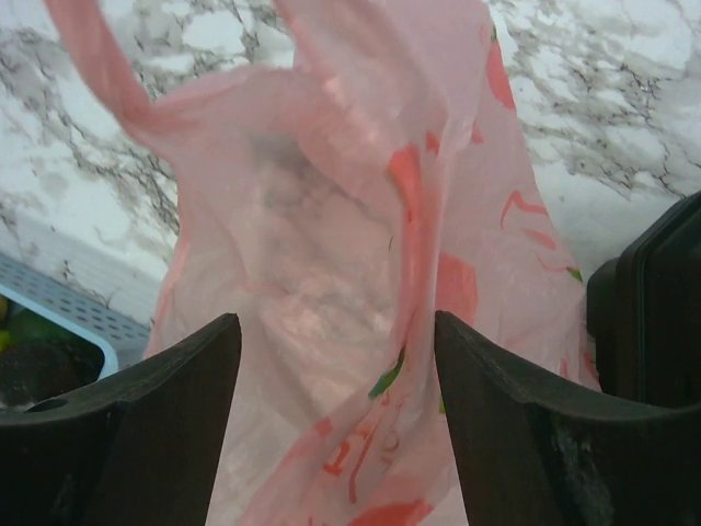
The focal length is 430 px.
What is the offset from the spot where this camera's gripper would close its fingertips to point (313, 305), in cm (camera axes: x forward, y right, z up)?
(18.4, -2.5, -1.1)

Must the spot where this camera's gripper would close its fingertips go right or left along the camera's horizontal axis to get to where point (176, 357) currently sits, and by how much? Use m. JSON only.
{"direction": "left", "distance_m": 0.036}

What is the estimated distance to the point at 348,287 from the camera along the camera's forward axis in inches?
13.00

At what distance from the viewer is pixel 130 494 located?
75 millimetres

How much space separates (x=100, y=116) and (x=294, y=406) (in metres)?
0.30

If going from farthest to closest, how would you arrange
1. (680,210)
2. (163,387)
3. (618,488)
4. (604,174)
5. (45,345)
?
(604,174)
(45,345)
(680,210)
(163,387)
(618,488)

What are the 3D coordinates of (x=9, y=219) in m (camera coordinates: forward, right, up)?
(0.374, -0.303, 0.040)

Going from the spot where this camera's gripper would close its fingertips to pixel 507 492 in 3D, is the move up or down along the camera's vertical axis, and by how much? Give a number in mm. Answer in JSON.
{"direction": "down", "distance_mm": 22}

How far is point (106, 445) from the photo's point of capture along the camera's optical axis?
0.07 meters

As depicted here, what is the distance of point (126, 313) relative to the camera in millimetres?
352

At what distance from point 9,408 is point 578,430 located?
29.5cm

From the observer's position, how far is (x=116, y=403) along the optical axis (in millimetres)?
73

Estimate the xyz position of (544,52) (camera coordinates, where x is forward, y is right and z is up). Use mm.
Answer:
(325, 146, 163)

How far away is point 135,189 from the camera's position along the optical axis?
0.36m

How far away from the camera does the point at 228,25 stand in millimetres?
361

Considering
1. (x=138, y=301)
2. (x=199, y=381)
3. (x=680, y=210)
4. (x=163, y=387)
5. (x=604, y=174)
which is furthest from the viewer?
(x=138, y=301)

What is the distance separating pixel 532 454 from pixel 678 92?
0.36m

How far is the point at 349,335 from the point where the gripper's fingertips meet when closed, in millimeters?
183

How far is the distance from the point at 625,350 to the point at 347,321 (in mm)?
186

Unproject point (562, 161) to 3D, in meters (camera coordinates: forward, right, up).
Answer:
(0.317, 0.155, 0.077)

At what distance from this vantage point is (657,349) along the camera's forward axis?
18.4cm

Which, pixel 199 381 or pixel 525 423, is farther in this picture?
pixel 199 381

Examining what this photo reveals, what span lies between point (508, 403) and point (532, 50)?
0.33 metres

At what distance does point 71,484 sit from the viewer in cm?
6.1

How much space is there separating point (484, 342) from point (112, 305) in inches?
13.32

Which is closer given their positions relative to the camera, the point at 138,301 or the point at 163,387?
the point at 163,387

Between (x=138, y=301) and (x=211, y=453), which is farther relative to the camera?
(x=138, y=301)
